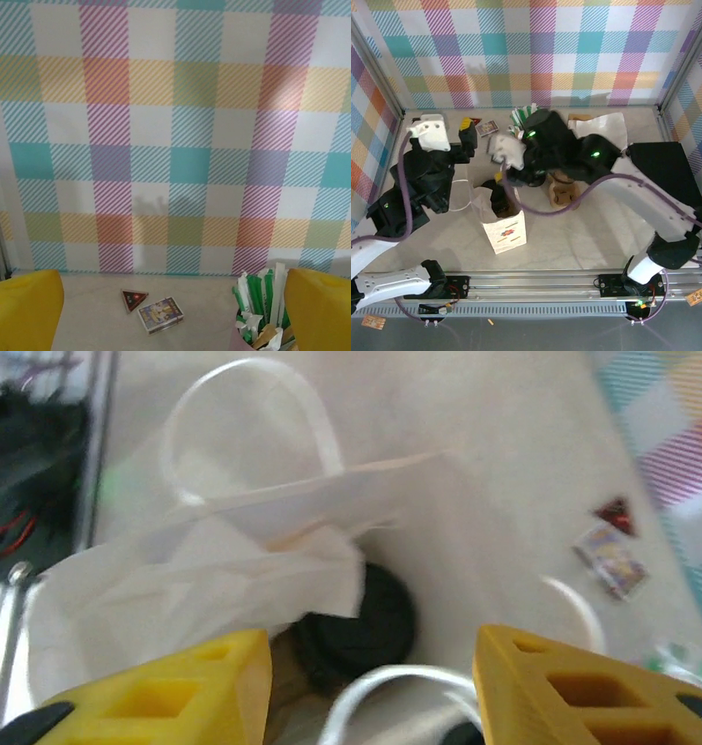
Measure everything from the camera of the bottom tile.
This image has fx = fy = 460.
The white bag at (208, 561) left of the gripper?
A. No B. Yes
B
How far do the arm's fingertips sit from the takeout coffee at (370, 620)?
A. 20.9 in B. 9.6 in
B
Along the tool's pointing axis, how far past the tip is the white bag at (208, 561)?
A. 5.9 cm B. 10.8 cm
B
